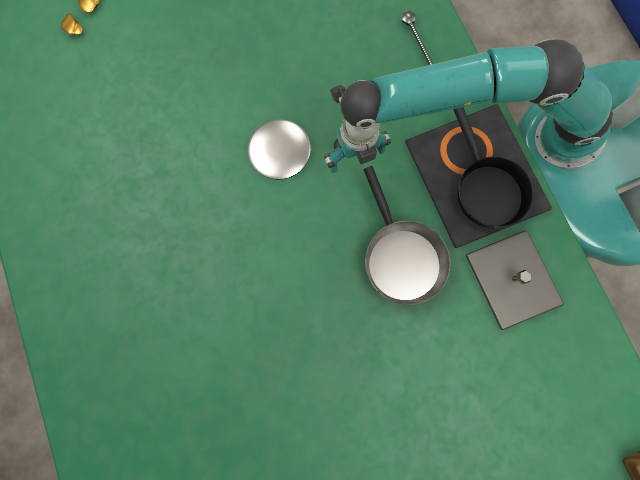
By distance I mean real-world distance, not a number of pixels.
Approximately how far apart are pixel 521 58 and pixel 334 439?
786mm

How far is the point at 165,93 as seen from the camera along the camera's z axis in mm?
1085

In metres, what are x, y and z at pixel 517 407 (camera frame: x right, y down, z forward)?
(0.416, 0.353, 0.921)

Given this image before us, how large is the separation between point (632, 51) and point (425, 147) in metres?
1.534

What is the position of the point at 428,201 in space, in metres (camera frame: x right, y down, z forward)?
(0.250, -0.089, 1.010)

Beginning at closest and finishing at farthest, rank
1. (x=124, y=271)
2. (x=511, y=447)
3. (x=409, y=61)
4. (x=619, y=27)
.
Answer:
1. (x=511, y=447)
2. (x=124, y=271)
3. (x=409, y=61)
4. (x=619, y=27)

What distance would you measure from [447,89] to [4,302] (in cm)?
194.1

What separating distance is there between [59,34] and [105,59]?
5.80 inches

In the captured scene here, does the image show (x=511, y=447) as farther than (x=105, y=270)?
No

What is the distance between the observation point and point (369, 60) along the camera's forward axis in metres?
1.080

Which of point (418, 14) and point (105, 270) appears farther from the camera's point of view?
point (418, 14)

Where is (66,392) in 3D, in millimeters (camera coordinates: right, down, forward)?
(-557, 335, 962)

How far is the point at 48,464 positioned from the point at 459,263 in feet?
5.648

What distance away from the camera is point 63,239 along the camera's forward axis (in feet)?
3.365

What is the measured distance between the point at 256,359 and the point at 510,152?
0.745 metres

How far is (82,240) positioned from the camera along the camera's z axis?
3.358ft

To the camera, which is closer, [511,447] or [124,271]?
[511,447]

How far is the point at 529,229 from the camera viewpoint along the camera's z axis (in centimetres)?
98.9

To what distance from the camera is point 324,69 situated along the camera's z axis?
1.080m

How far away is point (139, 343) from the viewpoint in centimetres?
97.5

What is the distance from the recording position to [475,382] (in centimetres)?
93.4

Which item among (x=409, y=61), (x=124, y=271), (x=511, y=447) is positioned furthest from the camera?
(x=409, y=61)

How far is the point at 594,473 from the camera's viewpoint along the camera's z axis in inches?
35.15
